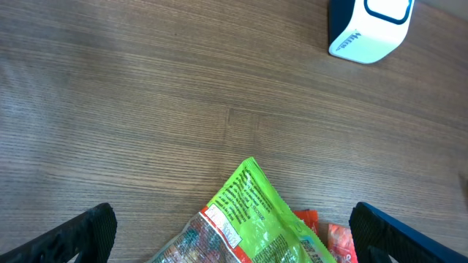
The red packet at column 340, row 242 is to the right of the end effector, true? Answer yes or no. yes
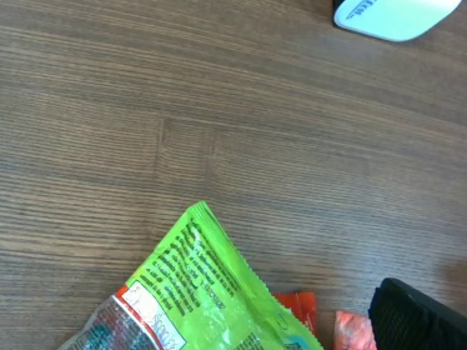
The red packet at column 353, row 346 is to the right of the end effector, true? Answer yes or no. yes
